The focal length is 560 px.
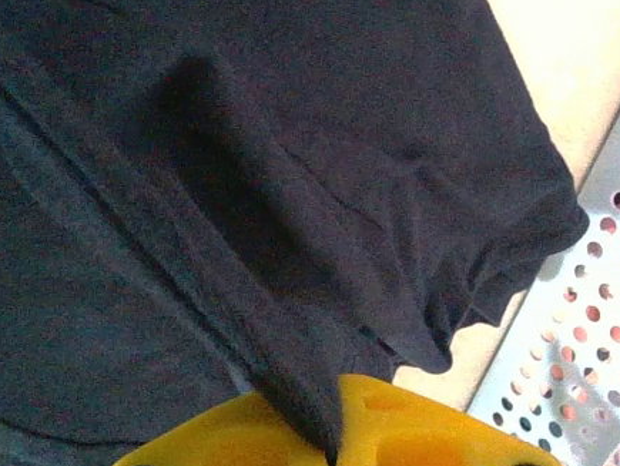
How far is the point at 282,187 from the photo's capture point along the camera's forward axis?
6.04 inches

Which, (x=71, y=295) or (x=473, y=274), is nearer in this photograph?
(x=71, y=295)

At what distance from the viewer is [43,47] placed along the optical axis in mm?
111

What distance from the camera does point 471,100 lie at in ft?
0.60

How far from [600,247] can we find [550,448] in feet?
0.41

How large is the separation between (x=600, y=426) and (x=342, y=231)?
0.688ft

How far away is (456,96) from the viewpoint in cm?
17.7

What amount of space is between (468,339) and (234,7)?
241mm

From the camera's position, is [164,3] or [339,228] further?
[339,228]

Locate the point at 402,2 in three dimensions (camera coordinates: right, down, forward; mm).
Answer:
(25, -62, 146)

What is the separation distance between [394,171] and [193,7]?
86mm

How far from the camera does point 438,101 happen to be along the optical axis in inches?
6.85

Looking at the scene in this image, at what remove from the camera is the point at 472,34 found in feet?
0.54

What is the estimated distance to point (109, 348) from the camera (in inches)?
6.75

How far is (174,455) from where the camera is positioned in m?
0.07

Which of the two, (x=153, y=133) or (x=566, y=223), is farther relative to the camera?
(x=566, y=223)

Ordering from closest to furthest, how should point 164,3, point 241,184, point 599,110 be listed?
point 164,3
point 241,184
point 599,110

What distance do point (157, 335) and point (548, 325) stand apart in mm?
221

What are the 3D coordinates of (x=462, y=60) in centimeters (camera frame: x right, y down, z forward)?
(4.8, -5.4, 16.9)

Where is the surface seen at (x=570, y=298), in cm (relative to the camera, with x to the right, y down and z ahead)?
(13.9, 3.5, 29.5)

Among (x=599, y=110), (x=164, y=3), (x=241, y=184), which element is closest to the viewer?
(x=164, y=3)

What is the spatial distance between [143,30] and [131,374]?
0.369ft

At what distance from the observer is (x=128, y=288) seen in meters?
0.16
